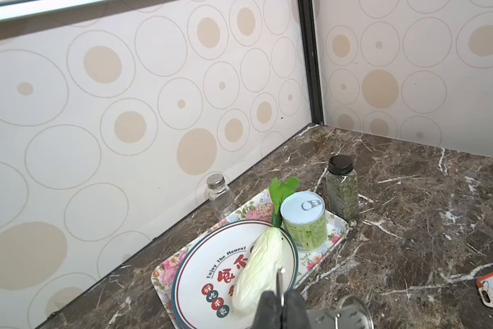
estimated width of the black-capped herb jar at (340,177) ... 5 centimeters
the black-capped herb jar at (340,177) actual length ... 11 centimeters
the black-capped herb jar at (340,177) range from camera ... 47 centimeters
